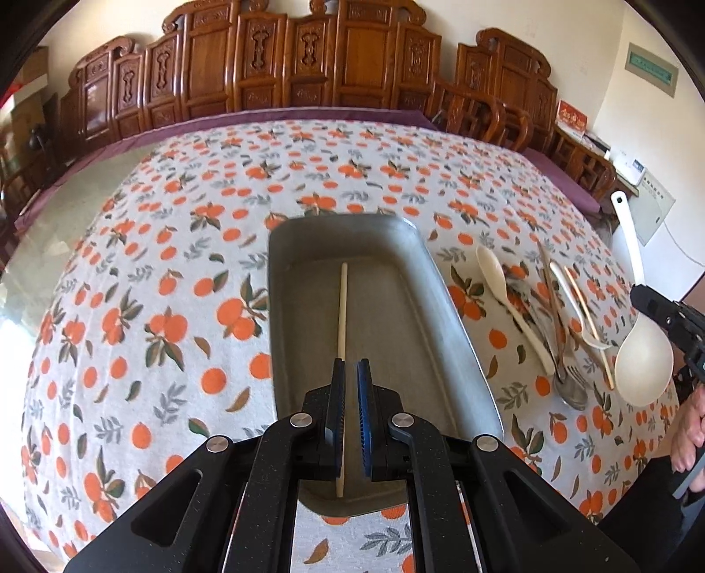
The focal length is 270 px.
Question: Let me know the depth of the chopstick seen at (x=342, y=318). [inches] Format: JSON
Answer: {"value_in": 8.7}

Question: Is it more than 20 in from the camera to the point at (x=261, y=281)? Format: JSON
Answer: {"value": false}

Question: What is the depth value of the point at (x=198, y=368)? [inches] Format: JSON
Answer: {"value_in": 7.2}

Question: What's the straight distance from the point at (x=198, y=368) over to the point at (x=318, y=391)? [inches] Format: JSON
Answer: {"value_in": 5.4}

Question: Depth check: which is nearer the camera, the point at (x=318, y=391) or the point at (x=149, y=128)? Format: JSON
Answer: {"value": "point at (x=318, y=391)"}

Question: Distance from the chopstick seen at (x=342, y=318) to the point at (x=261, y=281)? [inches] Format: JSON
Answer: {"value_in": 3.2}

